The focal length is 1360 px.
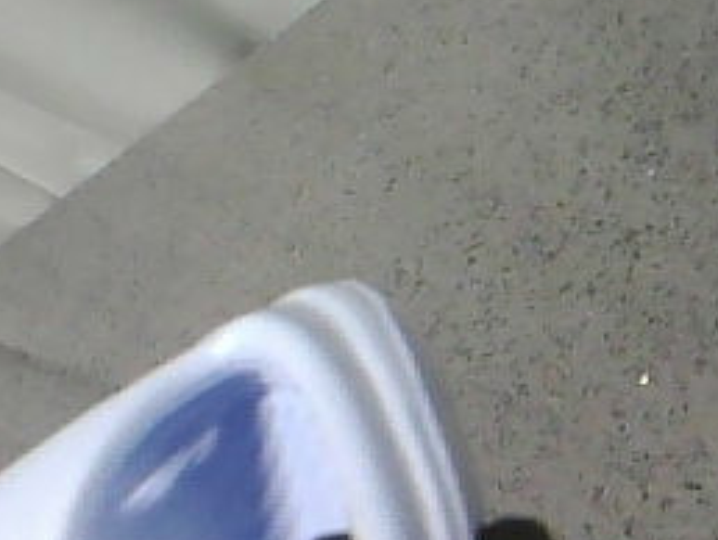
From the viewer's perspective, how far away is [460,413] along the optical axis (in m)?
0.47

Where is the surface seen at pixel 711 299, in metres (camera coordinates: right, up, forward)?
(0.104, -0.009, 0.398)

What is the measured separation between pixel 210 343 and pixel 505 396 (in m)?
0.31

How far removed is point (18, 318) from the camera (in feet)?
2.82

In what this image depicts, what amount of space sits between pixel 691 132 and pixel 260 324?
0.32 metres

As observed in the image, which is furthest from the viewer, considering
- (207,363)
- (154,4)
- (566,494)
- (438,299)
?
(154,4)

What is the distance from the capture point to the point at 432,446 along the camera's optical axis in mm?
116

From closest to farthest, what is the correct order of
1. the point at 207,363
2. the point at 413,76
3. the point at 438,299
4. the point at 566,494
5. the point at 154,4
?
1. the point at 207,363
2. the point at 566,494
3. the point at 438,299
4. the point at 413,76
5. the point at 154,4

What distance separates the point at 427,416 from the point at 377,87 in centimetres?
51.3

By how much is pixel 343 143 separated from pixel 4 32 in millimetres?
242

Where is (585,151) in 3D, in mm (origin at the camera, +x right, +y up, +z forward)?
(81, 42, 479)

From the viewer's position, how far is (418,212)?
1.796 feet

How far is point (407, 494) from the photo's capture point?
11.0 cm

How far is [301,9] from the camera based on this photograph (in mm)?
741

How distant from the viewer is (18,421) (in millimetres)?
786

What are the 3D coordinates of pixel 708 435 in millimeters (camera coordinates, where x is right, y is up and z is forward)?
(98, -46, 377)

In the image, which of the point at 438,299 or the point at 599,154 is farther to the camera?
the point at 438,299

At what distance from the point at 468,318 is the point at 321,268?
0.386ft

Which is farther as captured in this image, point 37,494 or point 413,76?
point 413,76

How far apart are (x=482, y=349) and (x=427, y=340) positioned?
3.3cm

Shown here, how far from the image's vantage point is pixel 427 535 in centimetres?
10.6

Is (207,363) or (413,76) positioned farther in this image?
(413,76)

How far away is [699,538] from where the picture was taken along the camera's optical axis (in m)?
0.36
